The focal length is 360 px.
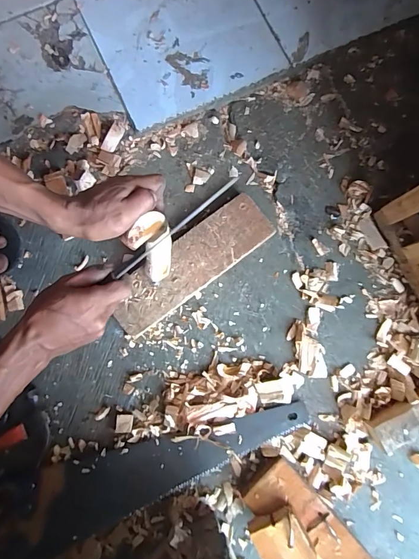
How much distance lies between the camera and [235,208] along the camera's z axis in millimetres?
566

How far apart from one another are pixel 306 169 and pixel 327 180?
0.128ft

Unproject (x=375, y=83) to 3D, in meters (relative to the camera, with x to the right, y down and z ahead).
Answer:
(0.290, -0.345, 0.633)

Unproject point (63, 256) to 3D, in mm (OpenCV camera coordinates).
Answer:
(-236, -39, 572)

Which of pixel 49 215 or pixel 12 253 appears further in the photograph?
pixel 12 253

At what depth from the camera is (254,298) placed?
22.80 inches

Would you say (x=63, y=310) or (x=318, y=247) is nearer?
(x=63, y=310)

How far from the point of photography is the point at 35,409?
52.1cm

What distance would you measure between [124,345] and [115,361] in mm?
27

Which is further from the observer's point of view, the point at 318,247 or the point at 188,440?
the point at 318,247

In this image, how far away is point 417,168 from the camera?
619mm

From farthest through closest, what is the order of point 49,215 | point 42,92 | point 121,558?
point 42,92
point 121,558
point 49,215

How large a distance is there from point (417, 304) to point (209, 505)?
427mm

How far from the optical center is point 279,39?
0.618m

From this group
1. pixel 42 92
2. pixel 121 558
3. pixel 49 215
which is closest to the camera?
pixel 49 215

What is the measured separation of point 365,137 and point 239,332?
39.3 centimetres

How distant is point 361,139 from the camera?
618 millimetres

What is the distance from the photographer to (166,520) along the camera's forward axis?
53.1 centimetres

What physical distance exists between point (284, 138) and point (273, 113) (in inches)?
1.95

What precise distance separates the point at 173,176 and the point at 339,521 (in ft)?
1.807

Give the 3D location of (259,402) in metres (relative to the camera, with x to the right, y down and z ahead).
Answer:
(0.072, 0.179, 0.557)

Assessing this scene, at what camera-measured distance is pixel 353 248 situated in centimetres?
59.3

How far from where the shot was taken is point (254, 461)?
0.547 m
